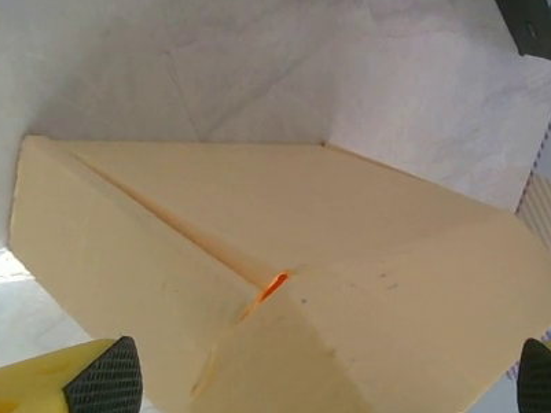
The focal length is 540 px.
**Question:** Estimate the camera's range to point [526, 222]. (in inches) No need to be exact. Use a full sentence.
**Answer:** From where the picture was taken, point [526, 222] is about 26 inches away.

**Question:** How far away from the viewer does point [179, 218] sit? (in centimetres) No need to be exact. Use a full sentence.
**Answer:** Relative to the camera, point [179, 218] sits at a depth of 13 centimetres.

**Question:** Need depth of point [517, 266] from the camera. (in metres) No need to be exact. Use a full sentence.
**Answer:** Point [517, 266] appears at a camera distance of 0.18 metres.

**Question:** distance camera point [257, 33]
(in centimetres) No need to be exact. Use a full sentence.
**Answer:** From the viewpoint of this photo, point [257, 33] is 21 centimetres away.

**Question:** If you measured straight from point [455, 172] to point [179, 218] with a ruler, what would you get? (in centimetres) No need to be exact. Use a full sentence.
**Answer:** Going straight from point [455, 172] to point [179, 218] covers 34 centimetres.

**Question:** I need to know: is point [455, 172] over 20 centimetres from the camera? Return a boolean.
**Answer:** true

